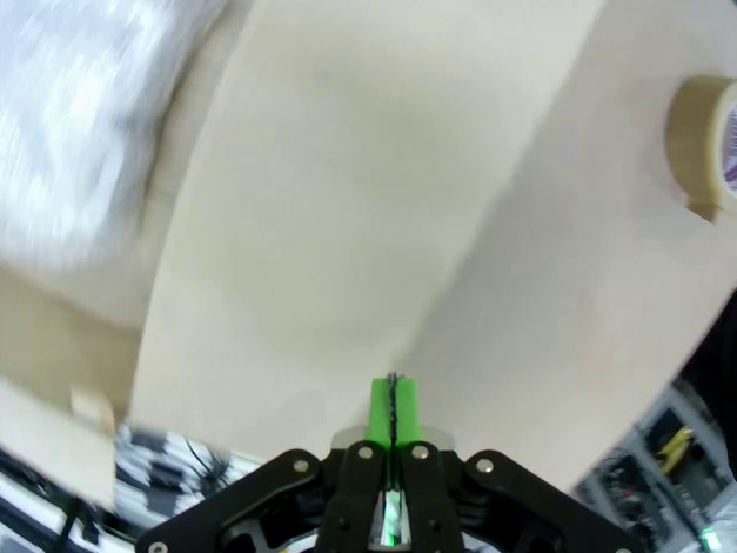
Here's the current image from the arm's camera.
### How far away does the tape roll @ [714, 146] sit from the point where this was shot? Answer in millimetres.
approx. 216 millimetres

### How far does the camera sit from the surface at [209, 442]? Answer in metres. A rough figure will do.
approx. 0.23 metres

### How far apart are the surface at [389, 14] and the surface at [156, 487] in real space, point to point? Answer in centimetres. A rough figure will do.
approx. 71 centimetres

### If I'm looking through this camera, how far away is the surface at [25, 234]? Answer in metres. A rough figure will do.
approx. 0.19 metres

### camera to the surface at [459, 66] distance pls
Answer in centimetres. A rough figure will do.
approx. 15 centimetres

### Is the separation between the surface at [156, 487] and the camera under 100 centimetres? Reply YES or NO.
YES

